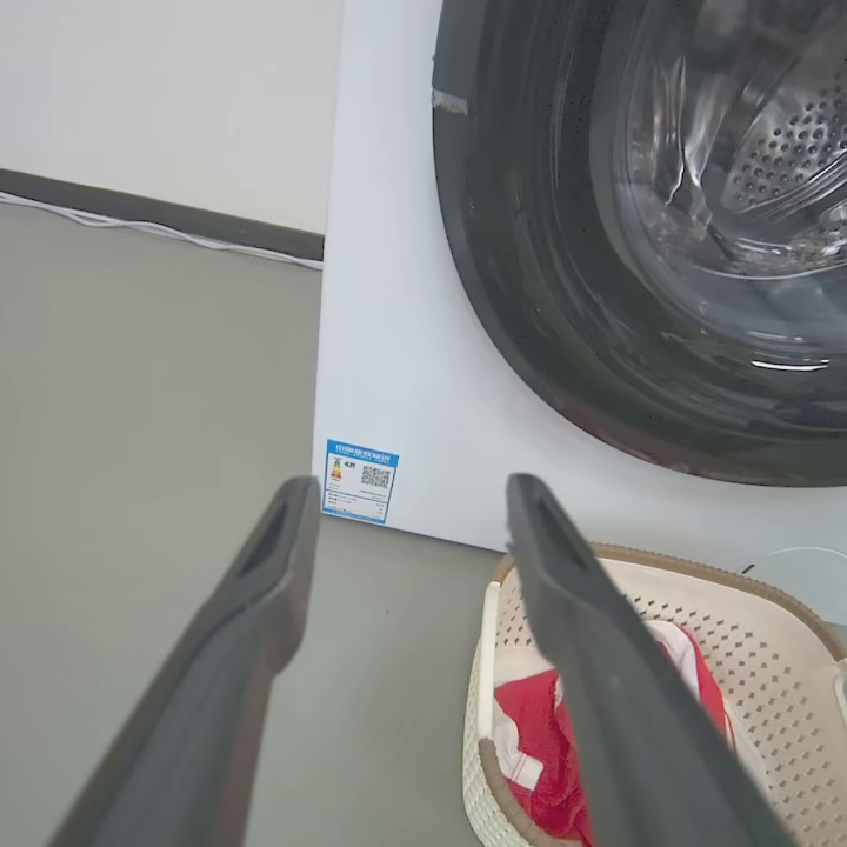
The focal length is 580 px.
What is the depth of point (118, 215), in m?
1.047
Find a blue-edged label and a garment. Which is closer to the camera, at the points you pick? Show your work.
Blue-edged label: pixel (357, 468), depth: about 55.1 cm
Garment: pixel (528, 727), depth: about 45.2 cm
Compare the depths: 45.2 < 55.1
Closer: garment
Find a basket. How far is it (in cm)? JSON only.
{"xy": [780, 662], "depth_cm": 47.1}
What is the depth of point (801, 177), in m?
0.362
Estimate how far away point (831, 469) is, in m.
0.419
